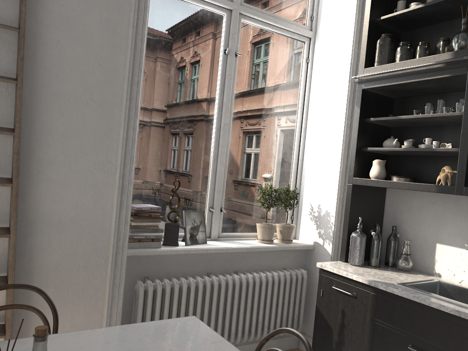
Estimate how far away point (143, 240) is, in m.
2.856
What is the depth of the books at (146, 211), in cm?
288.1
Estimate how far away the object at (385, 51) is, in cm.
291.5
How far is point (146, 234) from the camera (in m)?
2.878
